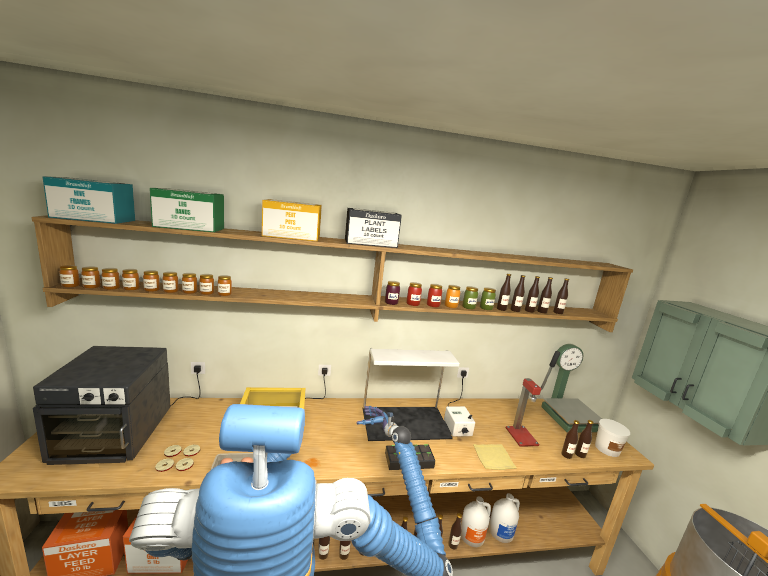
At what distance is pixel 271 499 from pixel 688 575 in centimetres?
203.4

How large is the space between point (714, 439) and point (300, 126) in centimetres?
298.6

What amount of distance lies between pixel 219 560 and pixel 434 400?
5.617 ft

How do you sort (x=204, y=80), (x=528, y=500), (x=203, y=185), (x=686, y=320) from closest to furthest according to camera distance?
(x=204, y=80) → (x=203, y=185) → (x=686, y=320) → (x=528, y=500)

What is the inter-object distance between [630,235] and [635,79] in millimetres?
1677

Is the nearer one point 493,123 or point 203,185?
point 493,123

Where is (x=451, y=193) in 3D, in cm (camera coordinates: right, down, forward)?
(39.8, -55.7, 200.6)

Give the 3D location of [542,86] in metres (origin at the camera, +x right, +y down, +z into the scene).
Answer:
(0.495, -0.629, 1.062)

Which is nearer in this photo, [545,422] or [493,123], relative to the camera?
[493,123]

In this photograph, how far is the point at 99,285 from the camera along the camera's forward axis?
169.6 cm

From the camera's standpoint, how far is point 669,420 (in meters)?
2.293

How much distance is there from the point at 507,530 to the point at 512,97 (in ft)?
7.556

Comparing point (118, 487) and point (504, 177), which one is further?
point (504, 177)

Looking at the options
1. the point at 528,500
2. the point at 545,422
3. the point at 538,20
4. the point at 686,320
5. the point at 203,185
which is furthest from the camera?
the point at 528,500

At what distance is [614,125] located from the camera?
1.397 metres

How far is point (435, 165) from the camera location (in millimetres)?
1946

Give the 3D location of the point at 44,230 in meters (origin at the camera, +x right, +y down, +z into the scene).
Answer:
(-1.566, -0.265, 1.570)

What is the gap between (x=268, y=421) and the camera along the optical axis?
0.873 m

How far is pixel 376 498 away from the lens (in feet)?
7.469

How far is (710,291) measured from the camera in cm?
210.2

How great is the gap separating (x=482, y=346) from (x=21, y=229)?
265.5 centimetres

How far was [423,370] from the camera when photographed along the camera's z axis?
2309 millimetres

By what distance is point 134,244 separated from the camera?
1801mm
